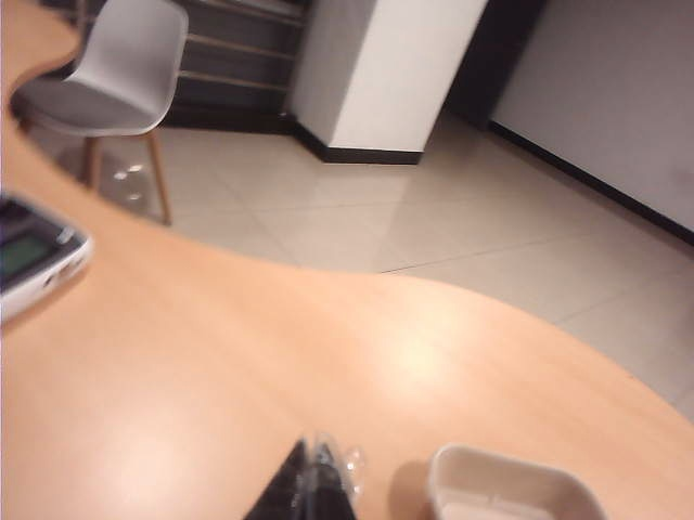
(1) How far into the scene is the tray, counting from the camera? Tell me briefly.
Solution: 0.53 metres from the camera.
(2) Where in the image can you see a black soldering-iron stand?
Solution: There isn't a black soldering-iron stand in this view.
